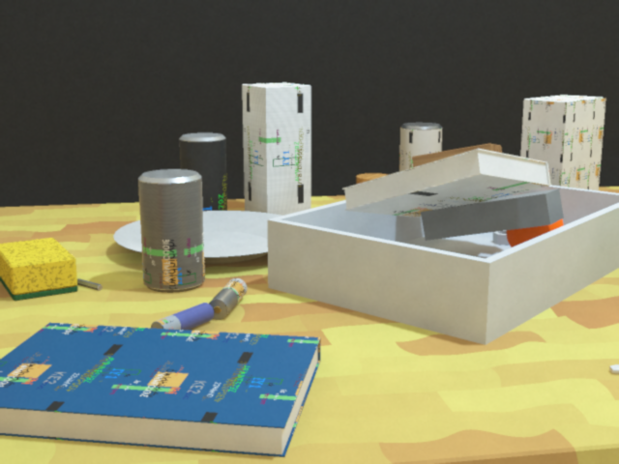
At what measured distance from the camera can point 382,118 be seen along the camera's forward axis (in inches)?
58.24

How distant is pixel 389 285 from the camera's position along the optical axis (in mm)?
785

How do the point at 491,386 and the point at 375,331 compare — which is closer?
the point at 491,386

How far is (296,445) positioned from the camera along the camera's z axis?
1.814ft

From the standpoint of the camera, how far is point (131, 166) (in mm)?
1427

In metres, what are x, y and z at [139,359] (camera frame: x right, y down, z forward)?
(-0.131, 0.098, 0.643)

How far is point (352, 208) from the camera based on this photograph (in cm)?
89.8

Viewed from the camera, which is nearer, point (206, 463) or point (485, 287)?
point (206, 463)

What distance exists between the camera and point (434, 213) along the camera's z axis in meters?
0.947

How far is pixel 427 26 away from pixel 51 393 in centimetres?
106.6

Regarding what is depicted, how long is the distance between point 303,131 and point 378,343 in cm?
50.2

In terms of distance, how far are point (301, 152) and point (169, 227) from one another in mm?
362

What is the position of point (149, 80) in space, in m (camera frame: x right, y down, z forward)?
(-0.270, -0.255, 1.398)

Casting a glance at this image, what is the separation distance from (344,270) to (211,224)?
366 mm

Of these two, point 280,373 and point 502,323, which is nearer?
point 280,373

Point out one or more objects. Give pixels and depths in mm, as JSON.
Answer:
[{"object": "box", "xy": [277, 148], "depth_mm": 1152}, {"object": "sponge", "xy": [37, 269], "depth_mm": 852}]

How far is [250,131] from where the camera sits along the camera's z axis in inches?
46.53

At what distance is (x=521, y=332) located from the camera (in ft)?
2.492
